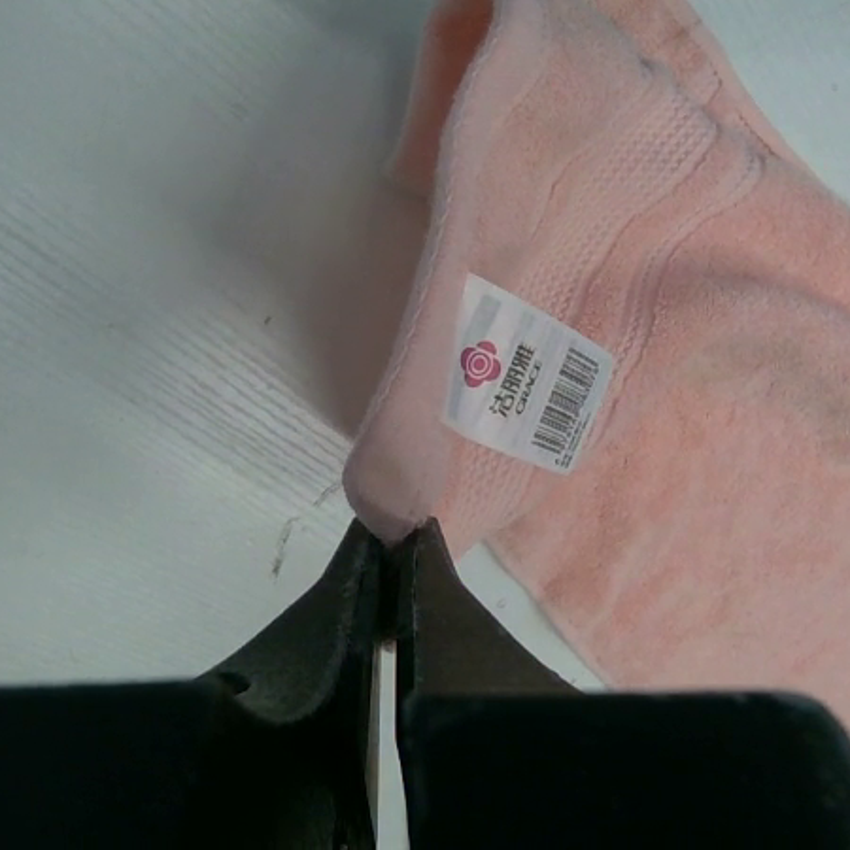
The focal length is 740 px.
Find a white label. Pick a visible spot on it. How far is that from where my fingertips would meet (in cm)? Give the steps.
Where the fingertips would meet: pixel (402, 524), depth ≈ 14.8 cm
White label: pixel (529, 378), depth ≈ 22.7 cm
Forward = object depth − fingertip depth = 22.7 − 14.8 = 7.9 cm
Right of the fingertips ≈ 3.5 cm
Down from the fingertips ≈ -3.2 cm
Straight-line distance = √(forward² + right² + down²) = √(7.9² + 3.5² + (-3.2)²) = 9.2 cm
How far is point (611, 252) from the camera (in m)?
0.248
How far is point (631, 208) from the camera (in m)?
0.243
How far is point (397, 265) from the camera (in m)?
0.239
